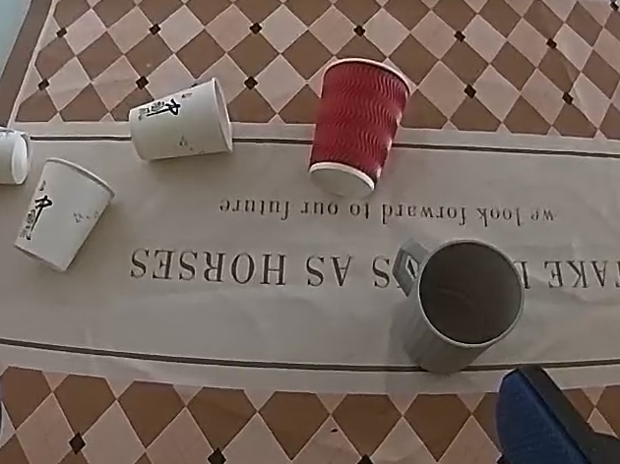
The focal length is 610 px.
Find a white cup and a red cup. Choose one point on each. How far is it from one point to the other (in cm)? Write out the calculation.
White cup: pixel (68, 203), depth: about 52.2 cm
Red cup: pixel (357, 118), depth: about 53.1 cm
Difference across the image: about 26.8 cm
Depth difference = 53.1 - 52.2 = 0.9 cm
Straight-line distance = sqrt(difference across the image^2 + depth difference^2) = sqrt(26.8^2 + 0.9^2) = 26.8 cm
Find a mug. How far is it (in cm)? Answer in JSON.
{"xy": [462, 305], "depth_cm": 46.9}
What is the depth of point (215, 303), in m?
0.528
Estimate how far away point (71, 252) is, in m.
0.532
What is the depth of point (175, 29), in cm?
69.9
